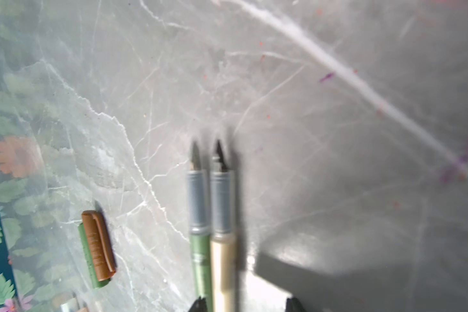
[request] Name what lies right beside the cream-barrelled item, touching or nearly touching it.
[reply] a green-barrelled pen
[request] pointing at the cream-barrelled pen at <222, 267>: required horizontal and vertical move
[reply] Left: 0.9 centimetres, up: 0.6 centimetres
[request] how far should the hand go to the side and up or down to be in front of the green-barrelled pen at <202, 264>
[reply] Left: 2.0 centimetres, up: 0.2 centimetres
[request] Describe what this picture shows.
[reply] Two uncapped pens, one green and one cream, lie side by side on a grey marble-patterned surface, with a brown and a green piece to their left and a floral pattern along the left edge.
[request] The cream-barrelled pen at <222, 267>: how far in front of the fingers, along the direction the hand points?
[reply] Roughly 1.7 centimetres
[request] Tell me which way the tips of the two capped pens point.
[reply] The pens aren't capped; their bare tips point toward the top of the photo.
